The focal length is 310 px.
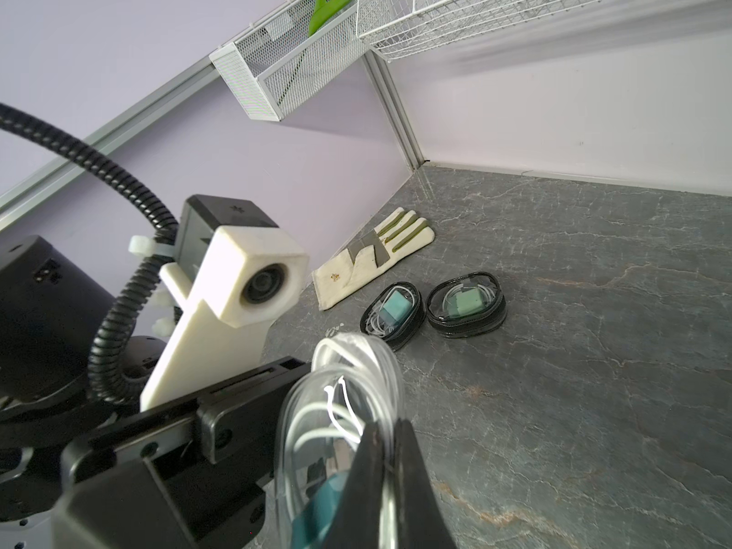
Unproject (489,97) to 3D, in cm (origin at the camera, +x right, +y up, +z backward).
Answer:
(22.4, 29.8, -53.6)

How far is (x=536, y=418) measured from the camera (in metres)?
0.31

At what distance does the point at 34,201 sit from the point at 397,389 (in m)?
0.58

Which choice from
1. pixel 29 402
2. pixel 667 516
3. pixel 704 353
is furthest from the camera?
pixel 704 353

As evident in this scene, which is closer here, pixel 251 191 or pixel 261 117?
pixel 261 117

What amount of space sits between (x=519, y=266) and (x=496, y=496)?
272 millimetres

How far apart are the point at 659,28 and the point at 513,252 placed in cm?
28.5

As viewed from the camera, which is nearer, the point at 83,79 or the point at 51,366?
the point at 51,366

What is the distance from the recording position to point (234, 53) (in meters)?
0.42

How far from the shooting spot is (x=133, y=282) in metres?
0.13

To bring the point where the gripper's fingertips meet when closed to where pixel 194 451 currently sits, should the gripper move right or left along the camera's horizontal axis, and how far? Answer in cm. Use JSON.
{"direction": "left", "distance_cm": 7.1}

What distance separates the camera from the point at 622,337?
31.7 centimetres

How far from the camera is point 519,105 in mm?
501

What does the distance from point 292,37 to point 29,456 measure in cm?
61.3

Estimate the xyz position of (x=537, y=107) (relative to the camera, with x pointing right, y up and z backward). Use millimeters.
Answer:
(283, 255, -482)

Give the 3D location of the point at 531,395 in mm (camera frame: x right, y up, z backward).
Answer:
(182, -123, -328)

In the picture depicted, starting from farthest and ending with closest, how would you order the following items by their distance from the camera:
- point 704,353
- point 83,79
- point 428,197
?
point 428,197
point 83,79
point 704,353

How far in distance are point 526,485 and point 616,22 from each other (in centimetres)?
49.5

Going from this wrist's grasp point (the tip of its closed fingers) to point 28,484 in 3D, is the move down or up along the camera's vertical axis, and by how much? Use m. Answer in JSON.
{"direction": "down", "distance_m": 0.039}

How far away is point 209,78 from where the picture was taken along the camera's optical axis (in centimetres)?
50.8

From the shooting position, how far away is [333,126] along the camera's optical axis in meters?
0.66

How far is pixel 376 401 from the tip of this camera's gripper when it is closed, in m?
0.01

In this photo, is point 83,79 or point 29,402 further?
point 83,79

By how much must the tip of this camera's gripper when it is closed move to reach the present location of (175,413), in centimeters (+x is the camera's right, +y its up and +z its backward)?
(-7.5, 0.1, -2.0)

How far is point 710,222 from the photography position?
0.34m

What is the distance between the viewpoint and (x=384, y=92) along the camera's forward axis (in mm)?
692

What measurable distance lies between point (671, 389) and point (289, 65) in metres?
0.58
